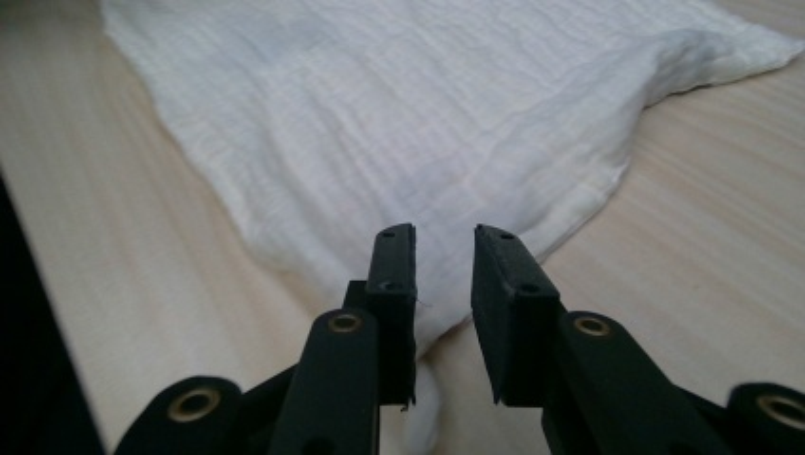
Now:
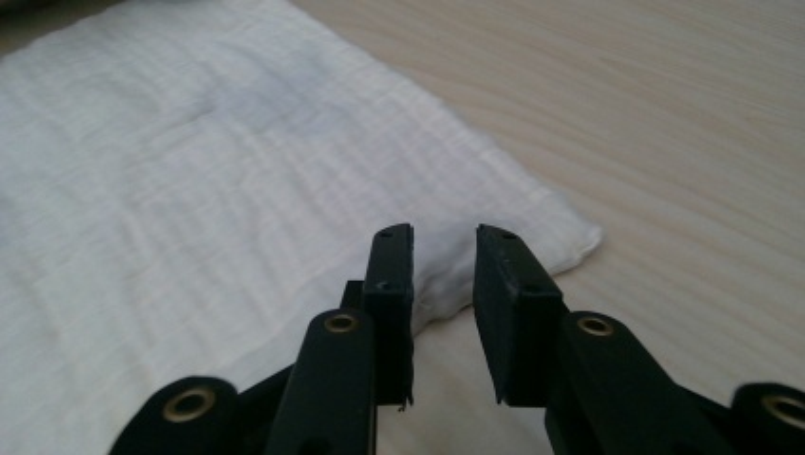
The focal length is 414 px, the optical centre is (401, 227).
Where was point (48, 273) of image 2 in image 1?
[368, 62]
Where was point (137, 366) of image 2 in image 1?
[455, 110]
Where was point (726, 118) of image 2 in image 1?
out of view
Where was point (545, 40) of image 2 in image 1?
out of view
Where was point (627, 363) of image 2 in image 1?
on the gripper
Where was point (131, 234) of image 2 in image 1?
[421, 43]
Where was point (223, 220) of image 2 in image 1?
[489, 38]
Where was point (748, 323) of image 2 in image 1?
out of view
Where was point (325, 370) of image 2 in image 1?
on the gripper
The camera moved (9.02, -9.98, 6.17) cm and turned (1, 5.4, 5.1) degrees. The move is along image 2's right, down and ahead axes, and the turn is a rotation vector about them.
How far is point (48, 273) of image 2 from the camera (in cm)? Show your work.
Match in image 1: (368, 62)
Lens distortion: small
Without the rotation = (368, 62) rotated by (-1, -5.4, -5.1) degrees = (314, 73)
Disparity in x = 314 - 48 = 266 px
Pixels from centre = 314 - 401 = -87 px
Depth = (focal length * move right - pixels from centre * move ahead) / disparity = (414 * 9.02 - (-87) * 6.17) / 266 = (3734.28 - (-536.79)) / 266 = 4271.07 / 266 = 16.1 cm
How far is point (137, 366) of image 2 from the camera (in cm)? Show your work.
Match in image 1: (455, 110)
Lens distortion: small
Without the rotation = (455, 110) rotated by (-1, -5.4, -5.1) degrees = (405, 116)
Disparity in x = 405 - 137 = 268 px
Pixels from centre = 405 - 401 = 4 px
Depth = (focal length * move right - pixels from centre * move ahead) / disparity = (414 * 9.02 - 4 * 6.17) / 268 = (3734.28 - 24.68) / 268 = 3709.6 / 268 = 13.8 cm
